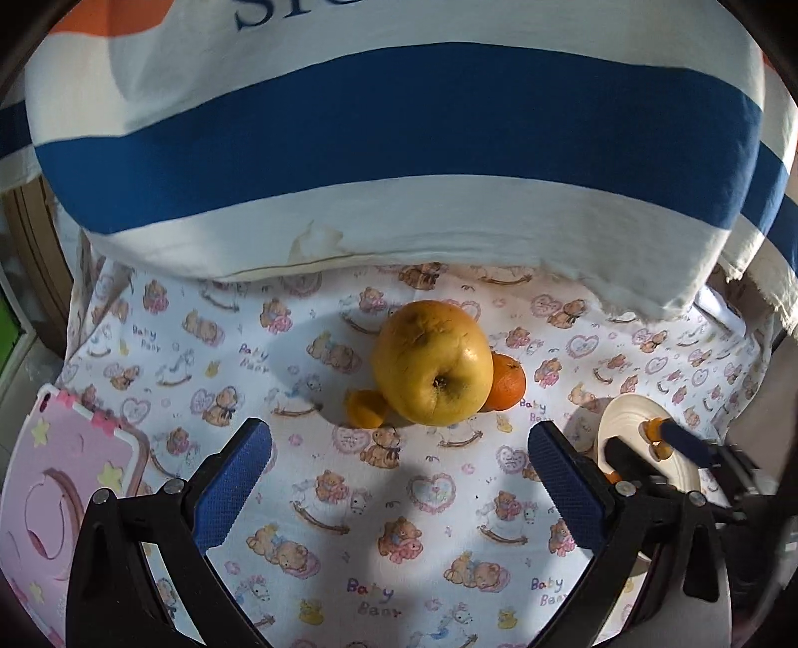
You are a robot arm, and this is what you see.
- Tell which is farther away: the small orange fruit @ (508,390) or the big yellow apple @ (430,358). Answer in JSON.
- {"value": "small orange fruit"}
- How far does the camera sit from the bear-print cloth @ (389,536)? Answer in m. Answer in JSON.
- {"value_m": 0.171}
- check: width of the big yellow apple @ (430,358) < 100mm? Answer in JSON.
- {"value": true}
